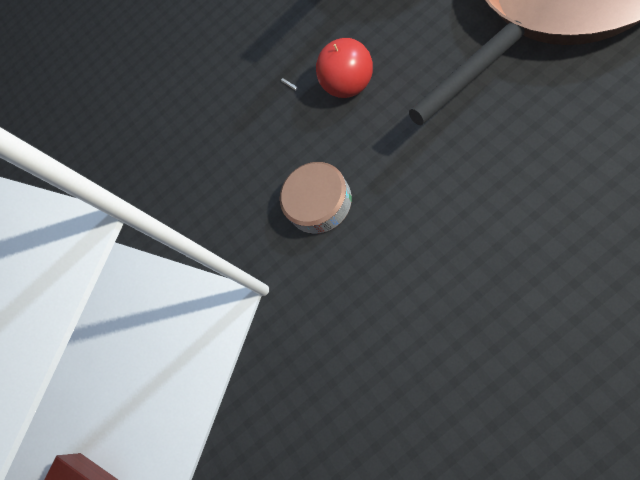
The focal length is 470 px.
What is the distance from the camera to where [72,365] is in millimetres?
631

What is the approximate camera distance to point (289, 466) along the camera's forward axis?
506mm

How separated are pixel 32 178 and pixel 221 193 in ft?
1.213

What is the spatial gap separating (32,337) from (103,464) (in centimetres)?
30.4

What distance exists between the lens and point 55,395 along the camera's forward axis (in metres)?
0.624

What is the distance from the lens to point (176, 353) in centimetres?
58.8

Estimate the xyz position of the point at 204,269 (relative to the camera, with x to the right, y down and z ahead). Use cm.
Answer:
(-15.2, 3.9, 62.3)

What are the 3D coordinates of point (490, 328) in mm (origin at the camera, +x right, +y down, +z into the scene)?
(176, 91, 489)

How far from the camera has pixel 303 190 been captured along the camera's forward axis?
574mm

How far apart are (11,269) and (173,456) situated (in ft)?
0.961

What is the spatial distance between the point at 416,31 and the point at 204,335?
489mm

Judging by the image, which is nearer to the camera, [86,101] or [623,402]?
[623,402]

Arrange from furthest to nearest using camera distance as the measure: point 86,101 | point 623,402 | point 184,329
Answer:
point 86,101 → point 184,329 → point 623,402

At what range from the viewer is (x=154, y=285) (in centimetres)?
63.2

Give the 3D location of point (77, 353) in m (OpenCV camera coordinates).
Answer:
(-0.325, 0.152, 0.635)

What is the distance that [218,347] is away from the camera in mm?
572

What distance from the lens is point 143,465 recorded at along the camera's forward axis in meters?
0.552

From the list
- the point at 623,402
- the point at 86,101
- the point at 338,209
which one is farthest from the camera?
the point at 86,101

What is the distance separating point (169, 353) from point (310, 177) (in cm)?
28.1

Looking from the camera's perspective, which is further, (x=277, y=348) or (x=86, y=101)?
(x=86, y=101)

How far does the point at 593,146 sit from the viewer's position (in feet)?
1.698

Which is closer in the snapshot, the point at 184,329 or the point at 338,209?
the point at 338,209

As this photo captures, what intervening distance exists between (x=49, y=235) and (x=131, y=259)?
0.957ft
